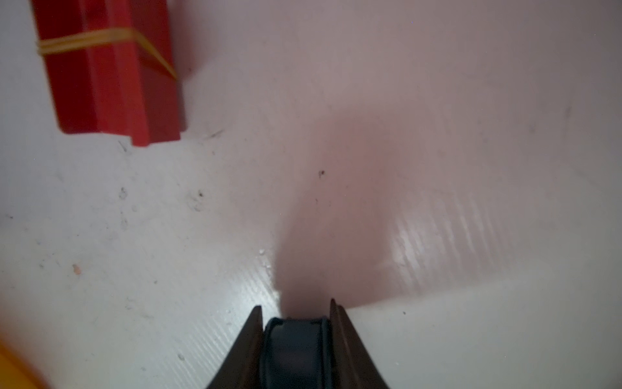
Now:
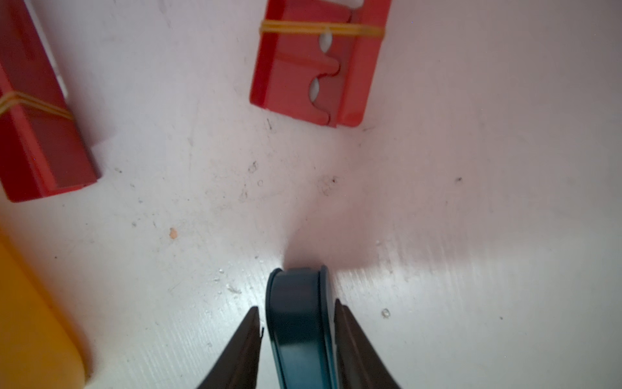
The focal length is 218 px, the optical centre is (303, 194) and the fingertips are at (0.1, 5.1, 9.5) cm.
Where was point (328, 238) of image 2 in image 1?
[213, 254]
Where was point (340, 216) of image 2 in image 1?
[217, 230]
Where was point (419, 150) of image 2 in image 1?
[273, 148]
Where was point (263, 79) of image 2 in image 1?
[76, 104]
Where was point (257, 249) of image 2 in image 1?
[153, 274]
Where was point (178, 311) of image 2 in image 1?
[106, 341]
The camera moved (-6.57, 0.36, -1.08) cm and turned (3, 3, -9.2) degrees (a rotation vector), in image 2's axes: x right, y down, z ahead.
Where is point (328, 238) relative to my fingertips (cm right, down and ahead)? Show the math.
In image 1: (213, 254)
Lens distortion: small
With the camera's turn undone = (213, 254) rotated by (-3, -3, 9.2) degrees = (188, 251)
Disparity in x = 188 - 328 = -140 px
Pixels from centre = 188 - 303 = -115 px
Depth = (focal length · move right - pixels from centre · move ahead) / disparity = (218 · (-6.57) - (-115) · (-1.08)) / (-140) = (-1432.26 - 124.2) / (-140) = -1556.46 / (-140) = 11.1 cm
Right of the camera = (x - centre x) · depth / focal length = (328 - 303) · 11.1 / 218 = 1.3 cm
Down from the camera = (y - centre y) · depth / focal length = (238 - 194) · 11.1 / 218 = 2.2 cm
Offset = (right, down, depth) - fingertips = (1.3, 2.2, 11.1) - (0.1, 5.1, 9.5) = (1.2, -2.9, 1.6) cm
Between the fingers? no
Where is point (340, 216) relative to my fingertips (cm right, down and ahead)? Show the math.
In image 1: (217, 230)
Lens distortion: small
With the camera's turn undone = (217, 230) rotated by (-3, -3, 9.2) degrees = (197, 227)
Disparity in x = 197 - 340 = -143 px
Pixels from centre = 197 - 303 = -106 px
Depth = (focal length · move right - pixels from centre · move ahead) / disparity = (218 · (-6.57) - (-106) · (-1.08)) / (-143) = (-1432.26 - 114.48) / (-143) = -1546.74 / (-143) = 10.8 cm
Right of the camera = (x - centre x) · depth / focal length = (340 - 303) · 10.8 / 218 = 1.8 cm
Down from the camera = (y - centre y) · depth / focal length = (216 - 194) · 10.8 / 218 = 1.1 cm
Offset = (right, down, depth) - fingertips = (1.8, 1.1, 10.8) - (0.1, 5.1, 9.5) = (1.7, -4.0, 1.3) cm
Between the fingers? no
